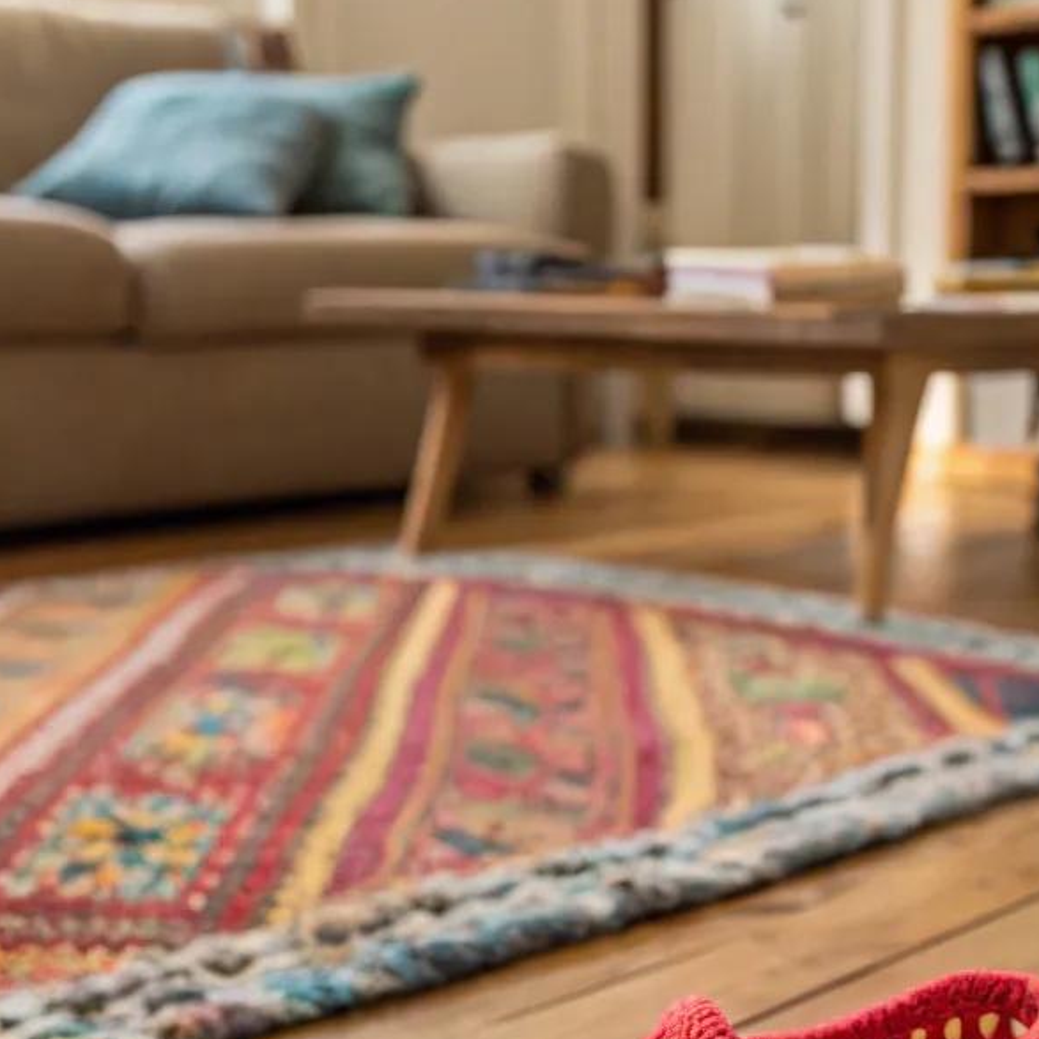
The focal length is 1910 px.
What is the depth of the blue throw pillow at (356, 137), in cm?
311.5
